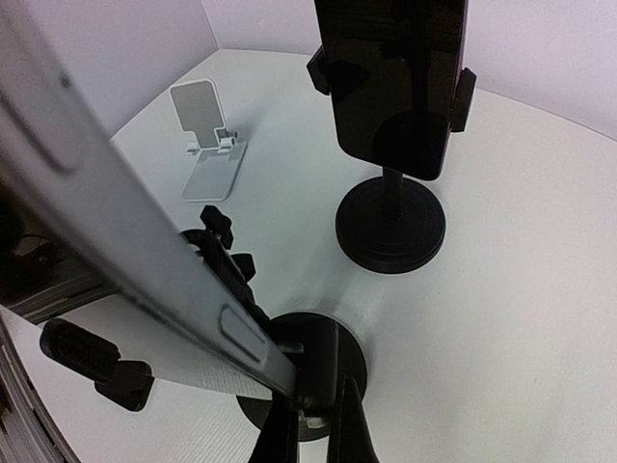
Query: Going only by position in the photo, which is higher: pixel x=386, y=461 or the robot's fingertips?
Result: The robot's fingertips
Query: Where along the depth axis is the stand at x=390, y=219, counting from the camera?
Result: 31.3 centimetres
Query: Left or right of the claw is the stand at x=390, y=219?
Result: Right
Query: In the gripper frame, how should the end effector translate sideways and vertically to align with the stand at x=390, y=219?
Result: Right: 9.0 centimetres / down: 4.0 centimetres
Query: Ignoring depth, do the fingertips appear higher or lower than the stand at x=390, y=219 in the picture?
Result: Lower
